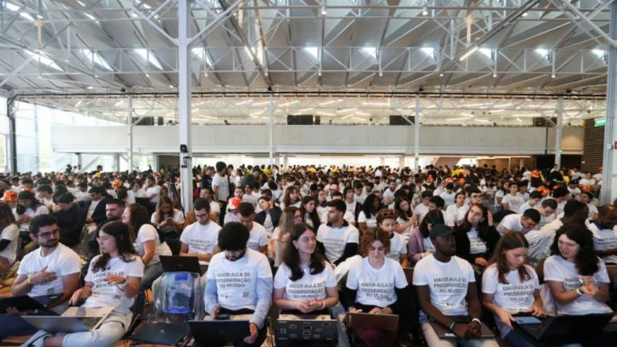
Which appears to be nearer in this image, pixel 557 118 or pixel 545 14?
pixel 545 14

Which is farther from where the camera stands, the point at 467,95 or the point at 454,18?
the point at 467,95

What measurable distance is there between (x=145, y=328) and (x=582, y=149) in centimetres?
2602

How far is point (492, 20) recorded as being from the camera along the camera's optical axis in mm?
10586

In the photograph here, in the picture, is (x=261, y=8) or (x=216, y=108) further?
(x=216, y=108)

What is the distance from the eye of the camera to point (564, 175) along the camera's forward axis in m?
17.2

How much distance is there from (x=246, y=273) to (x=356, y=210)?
493cm

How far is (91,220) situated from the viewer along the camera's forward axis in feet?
22.7

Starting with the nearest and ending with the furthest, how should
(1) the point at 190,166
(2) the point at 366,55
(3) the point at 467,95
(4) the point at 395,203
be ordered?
1. (4) the point at 395,203
2. (1) the point at 190,166
3. (2) the point at 366,55
4. (3) the point at 467,95

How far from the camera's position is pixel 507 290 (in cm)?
335

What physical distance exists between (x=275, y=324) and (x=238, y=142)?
62.7 ft

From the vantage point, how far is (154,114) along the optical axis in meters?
28.1

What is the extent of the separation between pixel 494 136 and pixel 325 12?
55.3 ft

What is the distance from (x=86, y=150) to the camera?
22656mm

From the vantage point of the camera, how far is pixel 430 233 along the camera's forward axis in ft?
11.4

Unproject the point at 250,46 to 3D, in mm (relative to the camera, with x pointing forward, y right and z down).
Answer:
(11336, -1850, -4064)

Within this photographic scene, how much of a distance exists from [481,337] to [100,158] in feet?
102

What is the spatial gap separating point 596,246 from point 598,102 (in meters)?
23.7

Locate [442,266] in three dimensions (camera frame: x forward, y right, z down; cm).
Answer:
(336, 127, 88)

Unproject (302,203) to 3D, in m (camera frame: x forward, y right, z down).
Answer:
(6.27, -0.11, 0.53)

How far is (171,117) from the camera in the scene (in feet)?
91.1

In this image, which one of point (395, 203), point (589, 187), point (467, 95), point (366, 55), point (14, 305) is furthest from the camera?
point (467, 95)

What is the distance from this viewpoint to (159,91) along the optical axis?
20141mm
